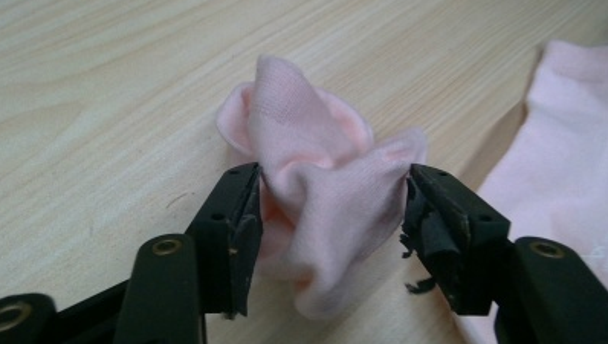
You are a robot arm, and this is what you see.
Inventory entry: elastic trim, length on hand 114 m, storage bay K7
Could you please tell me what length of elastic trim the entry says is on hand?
114 m
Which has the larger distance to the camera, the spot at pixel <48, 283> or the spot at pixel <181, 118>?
The spot at pixel <181, 118> is the more distant one.
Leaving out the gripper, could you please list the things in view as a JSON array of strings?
["crumpled pink fabric item", "flatter pink fabric item", "light wood-grain surface"]
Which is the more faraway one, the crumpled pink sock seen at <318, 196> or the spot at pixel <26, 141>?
The spot at pixel <26, 141> sits farther back.
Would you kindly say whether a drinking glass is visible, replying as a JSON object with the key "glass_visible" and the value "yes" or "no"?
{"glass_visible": "no"}
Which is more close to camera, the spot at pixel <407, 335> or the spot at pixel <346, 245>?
The spot at pixel <346, 245> is nearer the lens.
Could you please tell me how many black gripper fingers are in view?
There are two black gripper fingers in view.
